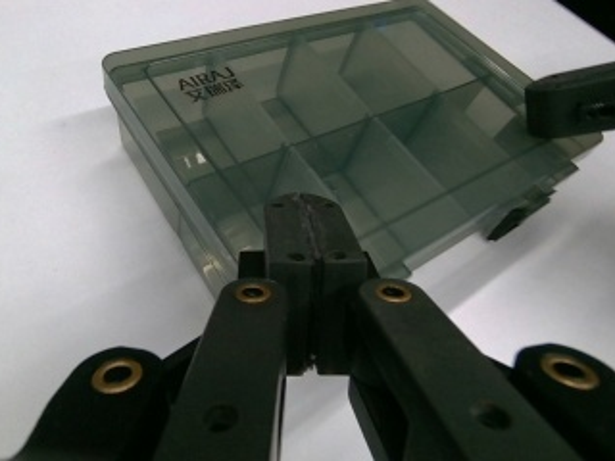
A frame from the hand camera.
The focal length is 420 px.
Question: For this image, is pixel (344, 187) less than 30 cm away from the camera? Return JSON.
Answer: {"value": true}

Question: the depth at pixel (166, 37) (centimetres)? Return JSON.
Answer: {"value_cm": 24.8}

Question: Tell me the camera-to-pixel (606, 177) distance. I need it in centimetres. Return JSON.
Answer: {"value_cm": 29.3}

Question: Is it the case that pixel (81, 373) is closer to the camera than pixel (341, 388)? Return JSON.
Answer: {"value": true}

